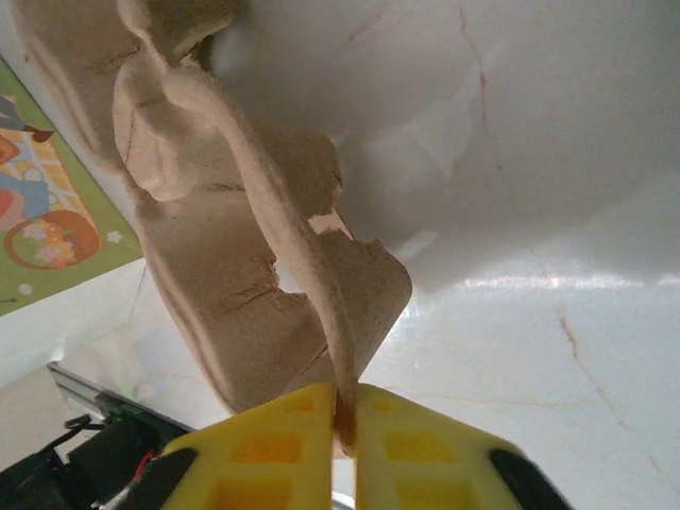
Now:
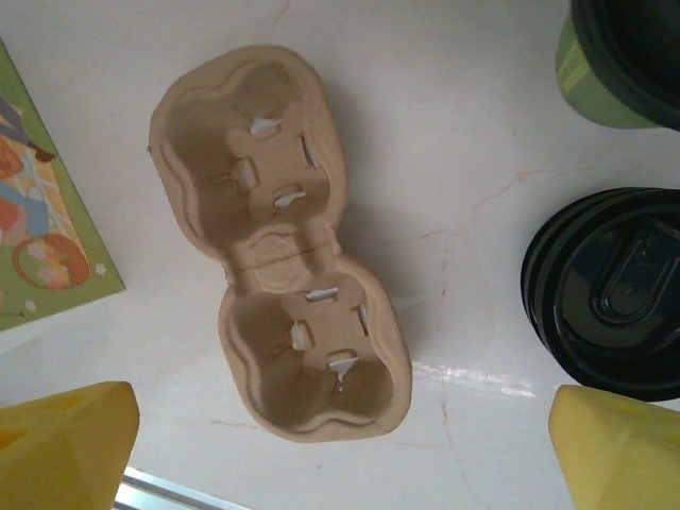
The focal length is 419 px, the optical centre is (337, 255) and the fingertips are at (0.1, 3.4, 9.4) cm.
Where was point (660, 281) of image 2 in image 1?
out of view
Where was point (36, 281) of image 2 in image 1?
[33, 262]
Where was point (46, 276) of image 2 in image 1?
[46, 256]
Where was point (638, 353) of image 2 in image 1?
out of view
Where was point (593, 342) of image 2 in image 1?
out of view
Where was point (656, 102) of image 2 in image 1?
out of view
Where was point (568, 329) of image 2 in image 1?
out of view
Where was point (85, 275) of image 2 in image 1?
[94, 247]
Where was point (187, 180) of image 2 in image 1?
[61, 76]
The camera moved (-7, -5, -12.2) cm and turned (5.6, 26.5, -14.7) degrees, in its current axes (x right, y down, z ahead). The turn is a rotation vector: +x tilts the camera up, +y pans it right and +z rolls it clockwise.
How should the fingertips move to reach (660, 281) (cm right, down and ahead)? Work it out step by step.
In image 1: out of view, so can't triangulate
Depth ~ 18.3 cm
Right of the camera ~ 14.3 cm
Down from the camera ~ 1.2 cm
From the fingertips = (right, down, depth) - fingertips = (14.3, 1.2, 18.3) - (0.1, 3.4, 9.4) = (14.2, -2.2, 8.9) cm
Would closing now pinch that exact spot? no
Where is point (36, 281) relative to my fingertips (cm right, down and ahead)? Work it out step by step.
In image 1: (33, 262)
Lens distortion: small
Without the rotation = (33, 262) rotated by (-5.6, -26.5, 14.7) degrees = (-449, 152)
Parallax in x = -449 - 36 = -485 px
Pixels from centre = -449 - 337 = -786 px
Depth = (focal length * move right - pixels from centre * move ahead) / parallax = (419 * (-7) - (-786) * (-12.2)) / (-485) = (-2933 - 9589.2) / (-485) = -12522.2 / (-485) = 25.8 cm
Right of the camera ~ -18.8 cm
Down from the camera ~ 1.6 cm
From the fingertips = (right, down, depth) - fingertips = (-18.8, 1.6, 25.8) - (0.1, 3.4, 9.4) = (-18.9, -1.8, 16.4) cm
Would closing now pinch that exact spot? no
